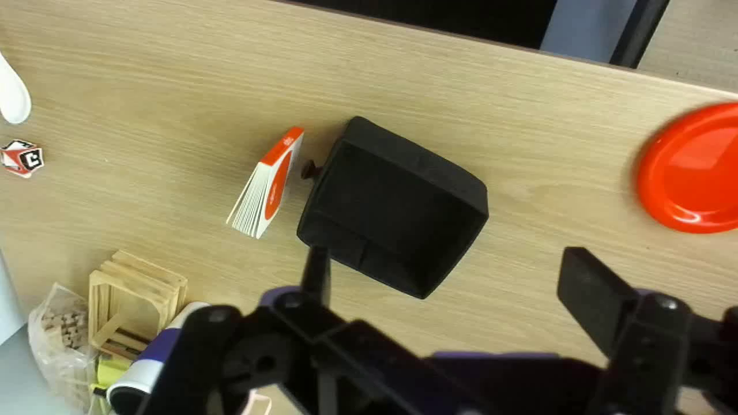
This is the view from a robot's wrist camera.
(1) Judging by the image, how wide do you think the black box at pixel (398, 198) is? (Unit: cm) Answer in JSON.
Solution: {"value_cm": 19.3}
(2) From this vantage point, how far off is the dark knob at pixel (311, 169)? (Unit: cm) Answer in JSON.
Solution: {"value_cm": 45.2}
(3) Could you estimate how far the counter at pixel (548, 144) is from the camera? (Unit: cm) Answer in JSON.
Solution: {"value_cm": 43.2}
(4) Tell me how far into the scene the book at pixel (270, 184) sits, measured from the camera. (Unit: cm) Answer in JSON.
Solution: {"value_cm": 42.4}
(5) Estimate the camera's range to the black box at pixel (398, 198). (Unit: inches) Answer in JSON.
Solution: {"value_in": 19.1}
